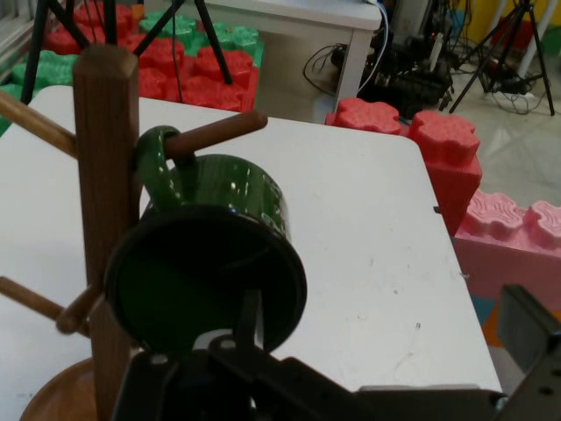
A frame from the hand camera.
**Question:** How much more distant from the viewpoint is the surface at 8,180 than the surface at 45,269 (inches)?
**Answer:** roughly 4.0in

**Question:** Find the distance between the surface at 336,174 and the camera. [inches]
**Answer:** roughly 29.9in

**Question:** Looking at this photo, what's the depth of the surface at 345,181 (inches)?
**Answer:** roughly 29.5in

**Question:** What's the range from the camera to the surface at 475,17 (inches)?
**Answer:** roughly 120.2in

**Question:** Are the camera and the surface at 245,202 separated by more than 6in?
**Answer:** yep

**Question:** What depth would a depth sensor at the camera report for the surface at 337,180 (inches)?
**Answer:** roughly 29.4in

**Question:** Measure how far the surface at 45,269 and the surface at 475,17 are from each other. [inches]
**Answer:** roughly 121.2in

